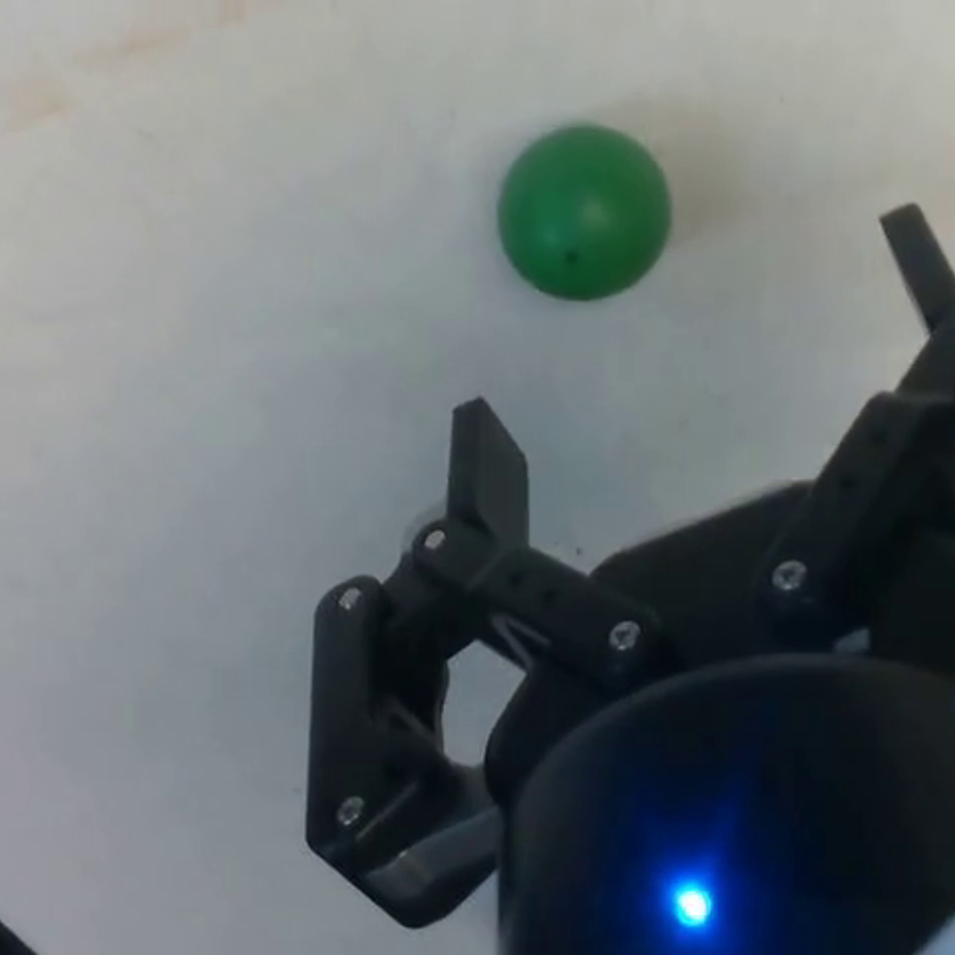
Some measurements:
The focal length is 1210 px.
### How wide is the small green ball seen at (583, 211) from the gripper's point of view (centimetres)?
4.2 cm.

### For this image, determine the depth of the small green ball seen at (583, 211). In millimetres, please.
286 mm.

